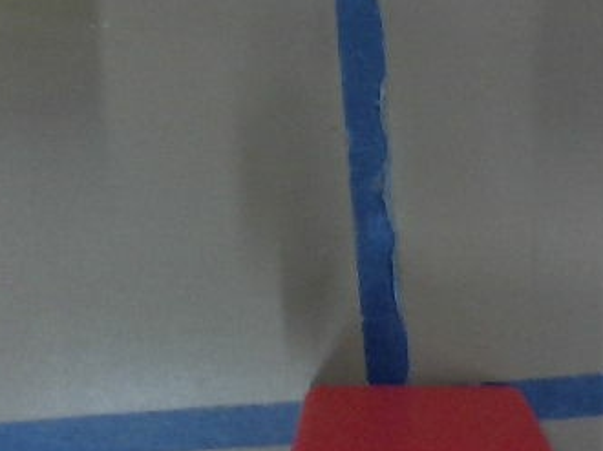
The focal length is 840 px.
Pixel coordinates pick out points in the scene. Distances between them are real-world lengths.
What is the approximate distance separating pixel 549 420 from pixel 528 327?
0.022 meters

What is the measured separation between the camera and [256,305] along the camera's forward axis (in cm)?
19.2

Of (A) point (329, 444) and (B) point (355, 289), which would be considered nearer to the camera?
(A) point (329, 444)

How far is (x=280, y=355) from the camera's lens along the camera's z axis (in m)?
0.193

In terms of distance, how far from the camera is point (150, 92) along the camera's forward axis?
18.8 centimetres

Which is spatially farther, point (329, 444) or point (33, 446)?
point (33, 446)

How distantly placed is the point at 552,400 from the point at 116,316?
0.100 m

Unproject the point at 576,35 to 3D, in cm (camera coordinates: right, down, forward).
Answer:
(6.0, -4.1, 17.7)

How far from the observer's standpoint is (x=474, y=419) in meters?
0.171

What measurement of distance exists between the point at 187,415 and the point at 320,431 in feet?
0.138

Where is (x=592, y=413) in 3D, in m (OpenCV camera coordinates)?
(0.066, 0.043, 0.188)

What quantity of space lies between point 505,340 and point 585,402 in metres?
0.023

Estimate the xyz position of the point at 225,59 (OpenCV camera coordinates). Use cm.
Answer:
(-1.7, -3.6, 18.5)

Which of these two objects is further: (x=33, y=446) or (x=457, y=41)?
(x=33, y=446)

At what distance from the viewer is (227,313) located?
19.3 centimetres

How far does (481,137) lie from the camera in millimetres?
182

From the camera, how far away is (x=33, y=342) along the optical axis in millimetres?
198

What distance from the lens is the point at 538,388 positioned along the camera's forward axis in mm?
189

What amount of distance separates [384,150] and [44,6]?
81 millimetres

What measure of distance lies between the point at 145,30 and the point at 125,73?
1.1cm

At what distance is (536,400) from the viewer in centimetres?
18.9
